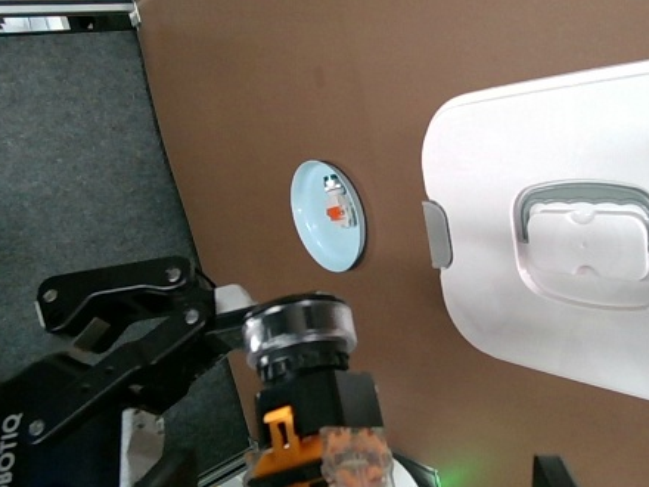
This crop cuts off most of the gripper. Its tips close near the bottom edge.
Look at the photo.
L/R of the switch seen at (319, 422) w.r.t. gripper = left
remaining stroke from the gripper tips to the switch seen at (319, 422) (meters) = 0.05
